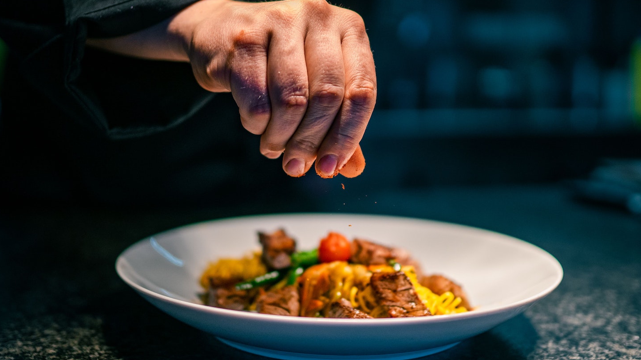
Seen from the camera, the grilled meat piece at pixel (396,295) lies at a depth of 0.49 metres.
When point (260,53) and point (578,28) are compared by camera distance, the farther is point (578,28).
The range from the camera to point (411,163) is 1.81 metres.
Point (405,91) sits 1.87 metres from the camera.
